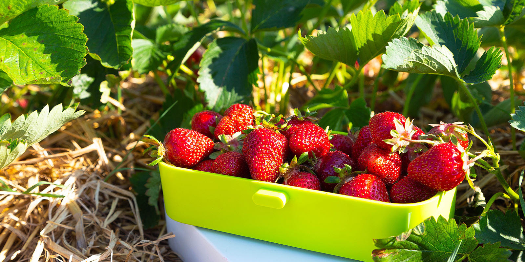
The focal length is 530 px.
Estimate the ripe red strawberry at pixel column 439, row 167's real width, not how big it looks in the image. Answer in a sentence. The ripe red strawberry at pixel column 439, row 167 has a width of 3.5 centimetres.
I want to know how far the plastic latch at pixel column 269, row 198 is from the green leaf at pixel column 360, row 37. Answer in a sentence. The distance from the plastic latch at pixel column 269, row 198 to the green leaf at pixel column 360, row 37 is 14.7 centimetres.
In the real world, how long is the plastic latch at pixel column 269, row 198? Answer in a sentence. The span of the plastic latch at pixel column 269, row 198 along its longest direction is 2.1 centimetres.
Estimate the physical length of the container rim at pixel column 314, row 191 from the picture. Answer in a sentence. The longest side of the container rim at pixel column 314, row 191 is approximately 17.8 centimetres.
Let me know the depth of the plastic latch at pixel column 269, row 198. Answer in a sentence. Looking through the camera, the plastic latch at pixel column 269, row 198 is about 32.6 centimetres away.
